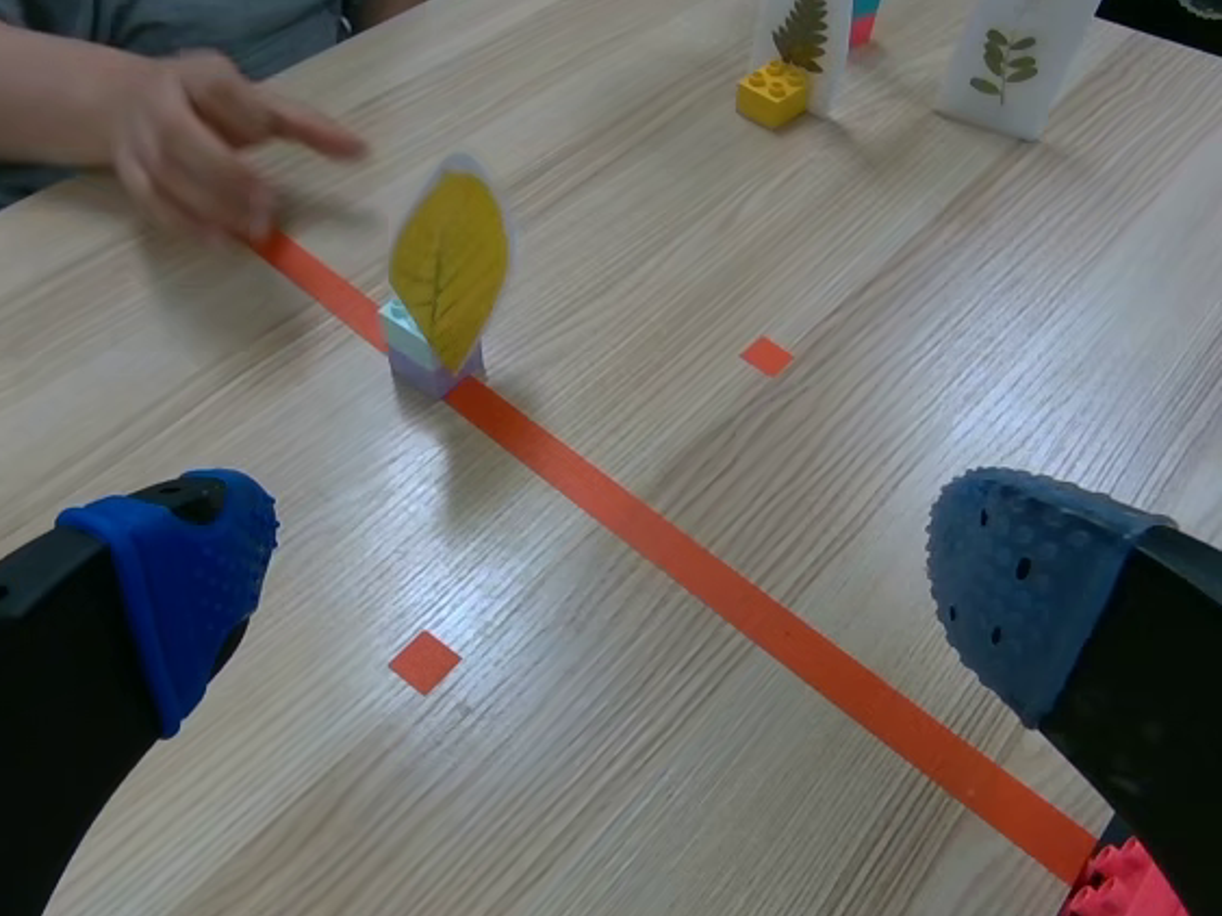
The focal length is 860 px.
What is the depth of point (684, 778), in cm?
29.5
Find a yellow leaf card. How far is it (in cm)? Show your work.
Pixel: (452, 250)
Edges: (417, 325), (491, 187)
Size in pixels = √((491 − 417)² + (325 − 187)²) = 157 px
Physical size ≈ 6.3 cm
Depth = focal length × physical size ÷ size in pixels = 860 × 6.3 ÷ 157 = 34.5 cm
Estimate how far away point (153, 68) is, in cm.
43.5
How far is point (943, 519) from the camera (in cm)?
10.6
